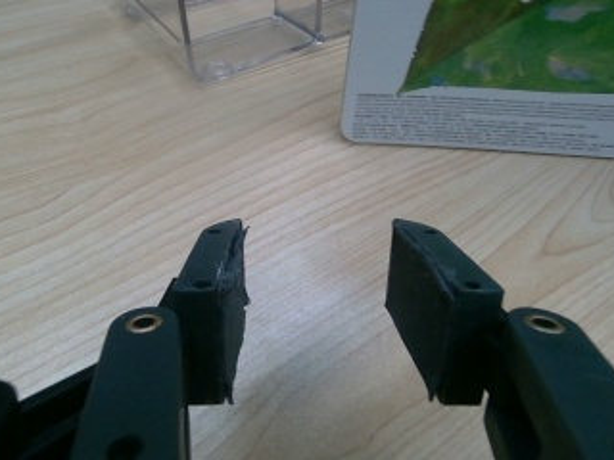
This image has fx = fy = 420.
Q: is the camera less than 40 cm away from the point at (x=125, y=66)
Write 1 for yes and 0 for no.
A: 1
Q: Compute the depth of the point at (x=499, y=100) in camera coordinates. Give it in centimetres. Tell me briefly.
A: Roughly 18.4 cm from the viewpoint.
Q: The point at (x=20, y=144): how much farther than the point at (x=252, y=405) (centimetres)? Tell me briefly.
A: Roughly 6.5 cm.
